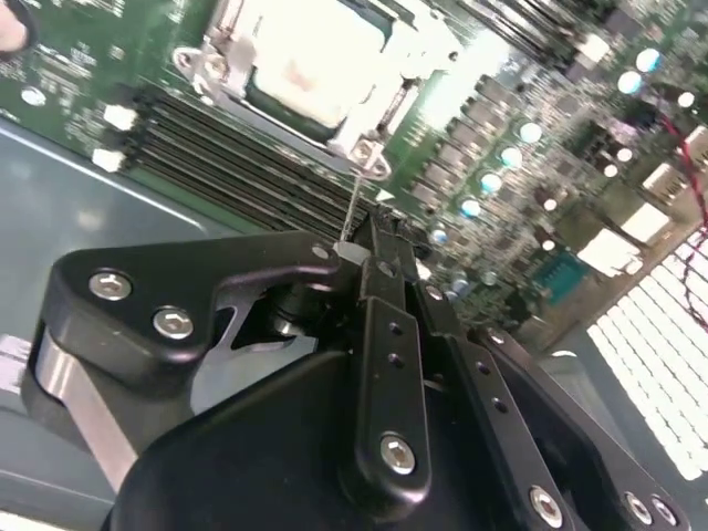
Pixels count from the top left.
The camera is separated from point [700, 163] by 183mm.
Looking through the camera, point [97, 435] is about 66mm away.
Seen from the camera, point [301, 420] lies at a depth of 69mm.
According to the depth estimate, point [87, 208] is 193mm from the camera.
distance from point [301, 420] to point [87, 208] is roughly 173mm
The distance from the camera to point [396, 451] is 63mm.
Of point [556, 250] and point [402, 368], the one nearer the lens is point [402, 368].
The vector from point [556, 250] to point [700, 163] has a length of 68mm.
